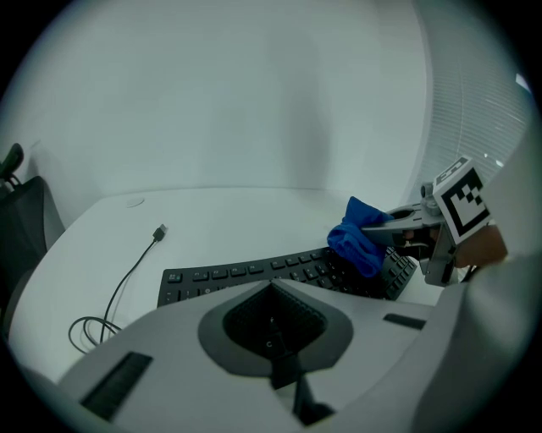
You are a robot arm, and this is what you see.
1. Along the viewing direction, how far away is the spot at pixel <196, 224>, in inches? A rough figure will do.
Approximately 9 inches.
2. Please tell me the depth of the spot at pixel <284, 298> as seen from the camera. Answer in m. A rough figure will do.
Approximately 0.08 metres.
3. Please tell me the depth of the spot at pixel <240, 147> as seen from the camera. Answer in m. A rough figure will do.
Approximately 0.36 metres.
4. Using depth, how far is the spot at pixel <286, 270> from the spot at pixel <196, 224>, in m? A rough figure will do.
Approximately 0.19 metres.
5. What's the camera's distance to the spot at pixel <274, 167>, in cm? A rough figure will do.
Approximately 43 centimetres.
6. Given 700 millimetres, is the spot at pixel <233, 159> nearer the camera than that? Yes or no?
Yes.
